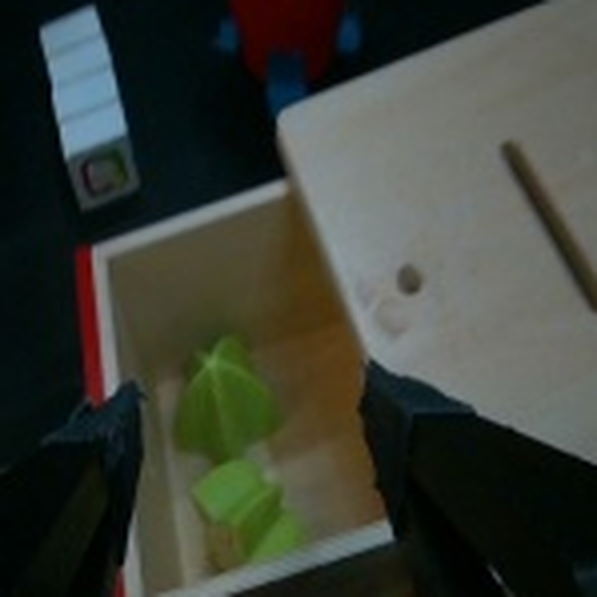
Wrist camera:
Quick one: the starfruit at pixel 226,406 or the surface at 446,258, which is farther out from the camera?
The starfruit at pixel 226,406.

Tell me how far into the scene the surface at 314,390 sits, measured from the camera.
Around 12.5 inches.

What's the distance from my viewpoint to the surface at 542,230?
Around 9.6 inches.

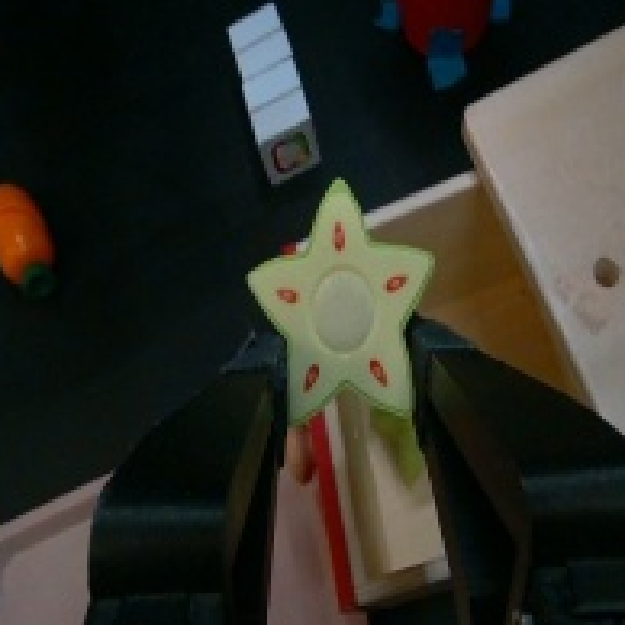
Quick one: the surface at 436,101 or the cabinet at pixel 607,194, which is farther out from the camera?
The surface at 436,101.

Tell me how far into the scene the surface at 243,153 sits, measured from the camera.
Around 14.2 inches.

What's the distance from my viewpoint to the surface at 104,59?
Around 16.9 inches.

